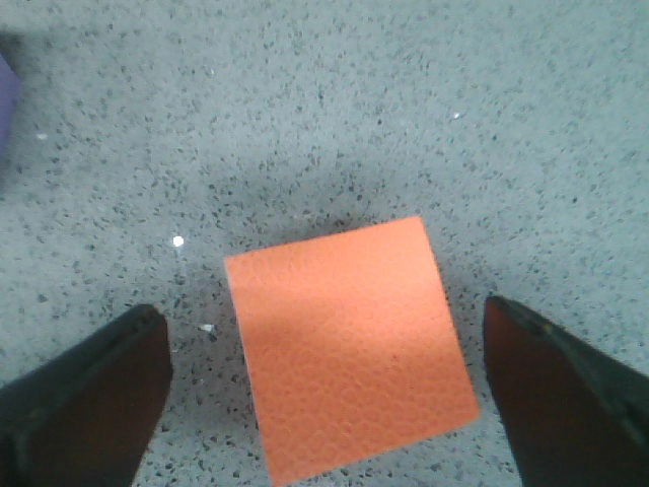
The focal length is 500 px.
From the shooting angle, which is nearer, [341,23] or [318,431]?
[318,431]

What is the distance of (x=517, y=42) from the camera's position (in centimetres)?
24.8

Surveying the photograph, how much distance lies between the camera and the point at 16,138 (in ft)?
0.653

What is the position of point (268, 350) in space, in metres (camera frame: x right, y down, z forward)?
(-0.015, 0.034, 0.130)

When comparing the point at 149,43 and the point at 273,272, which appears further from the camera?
the point at 149,43

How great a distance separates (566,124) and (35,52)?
0.784 ft

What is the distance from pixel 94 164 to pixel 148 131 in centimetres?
2.5

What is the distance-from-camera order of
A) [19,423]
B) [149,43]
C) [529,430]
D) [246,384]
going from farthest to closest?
[149,43] > [246,384] > [529,430] > [19,423]

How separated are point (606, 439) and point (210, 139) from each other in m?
0.179

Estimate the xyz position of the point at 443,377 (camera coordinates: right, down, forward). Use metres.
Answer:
(0.032, 0.042, 0.134)

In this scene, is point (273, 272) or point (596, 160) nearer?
point (273, 272)

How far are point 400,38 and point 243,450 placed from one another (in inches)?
7.55

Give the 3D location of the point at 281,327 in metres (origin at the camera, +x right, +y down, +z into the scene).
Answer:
(-0.012, 0.028, 0.132)

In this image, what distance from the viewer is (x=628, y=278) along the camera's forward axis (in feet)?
0.714

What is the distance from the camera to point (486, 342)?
0.359ft

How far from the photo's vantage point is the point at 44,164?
0.649ft

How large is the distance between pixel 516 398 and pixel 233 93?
171 mm

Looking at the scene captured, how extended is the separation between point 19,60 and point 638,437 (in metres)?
0.241

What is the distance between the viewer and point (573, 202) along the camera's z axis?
22.5 cm

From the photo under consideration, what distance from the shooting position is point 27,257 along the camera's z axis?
18.7 cm

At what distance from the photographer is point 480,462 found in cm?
18.7

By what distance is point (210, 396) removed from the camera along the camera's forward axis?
0.597 ft

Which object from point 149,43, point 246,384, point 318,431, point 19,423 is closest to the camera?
point 19,423
